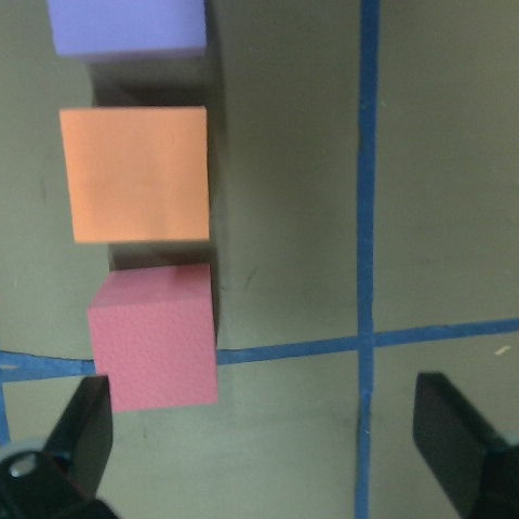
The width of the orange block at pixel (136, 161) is 60 millimetres.
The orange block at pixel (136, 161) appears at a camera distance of 217 millimetres.
